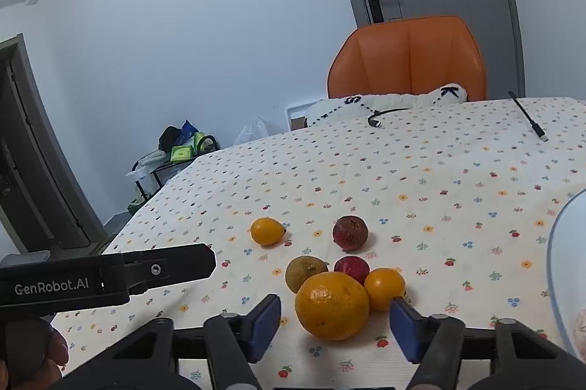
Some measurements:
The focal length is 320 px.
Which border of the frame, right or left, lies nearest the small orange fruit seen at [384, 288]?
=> right
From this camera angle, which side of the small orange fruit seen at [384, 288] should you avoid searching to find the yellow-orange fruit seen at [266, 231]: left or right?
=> right
